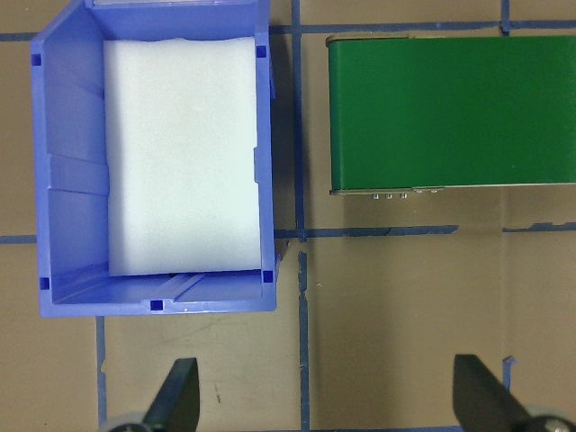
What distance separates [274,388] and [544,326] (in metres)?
0.33

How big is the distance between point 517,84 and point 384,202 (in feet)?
0.59

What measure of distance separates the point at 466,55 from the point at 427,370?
1.159 ft

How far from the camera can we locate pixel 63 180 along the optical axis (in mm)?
380

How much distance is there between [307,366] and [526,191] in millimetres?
331

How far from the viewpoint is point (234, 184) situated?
46.0cm

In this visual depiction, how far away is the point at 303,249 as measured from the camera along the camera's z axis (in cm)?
49.3

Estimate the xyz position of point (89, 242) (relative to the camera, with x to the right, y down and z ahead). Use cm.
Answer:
(-20.4, 2.6, 42.1)

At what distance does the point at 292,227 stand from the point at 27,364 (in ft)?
1.18

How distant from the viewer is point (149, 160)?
45.9cm

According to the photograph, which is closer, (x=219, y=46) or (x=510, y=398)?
(x=510, y=398)

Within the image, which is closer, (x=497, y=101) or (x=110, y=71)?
(x=497, y=101)

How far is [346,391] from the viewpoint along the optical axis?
49.6 cm

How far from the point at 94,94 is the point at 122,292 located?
21.1 cm

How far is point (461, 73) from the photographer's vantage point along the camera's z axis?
0.42 metres

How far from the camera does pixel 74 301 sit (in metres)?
0.37

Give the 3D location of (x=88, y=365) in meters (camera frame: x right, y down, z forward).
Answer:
(-0.243, 0.179, 0.499)

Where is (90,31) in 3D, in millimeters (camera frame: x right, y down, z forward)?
(-211, -194, 437)

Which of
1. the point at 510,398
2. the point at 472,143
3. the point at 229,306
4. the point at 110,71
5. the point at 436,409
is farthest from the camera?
the point at 436,409

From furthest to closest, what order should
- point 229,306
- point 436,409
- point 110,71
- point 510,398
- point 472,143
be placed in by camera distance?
point 436,409, point 110,71, point 472,143, point 229,306, point 510,398

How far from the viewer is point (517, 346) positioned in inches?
19.41

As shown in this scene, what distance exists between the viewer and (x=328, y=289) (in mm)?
494

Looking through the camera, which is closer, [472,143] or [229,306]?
[229,306]
